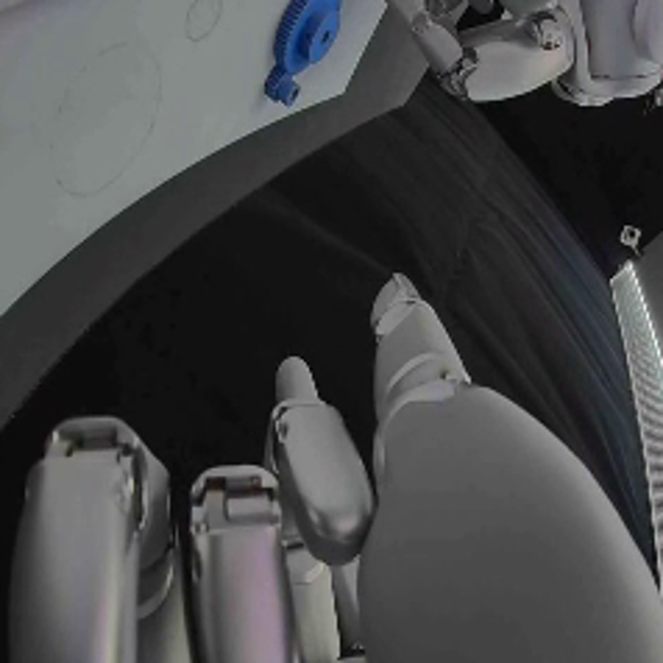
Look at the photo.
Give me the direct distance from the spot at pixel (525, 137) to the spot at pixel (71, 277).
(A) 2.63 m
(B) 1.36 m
(A) 2.63 m
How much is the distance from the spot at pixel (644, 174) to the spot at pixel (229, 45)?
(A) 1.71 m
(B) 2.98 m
(B) 2.98 m
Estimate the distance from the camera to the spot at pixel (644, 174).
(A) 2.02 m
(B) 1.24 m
(A) 2.02 m
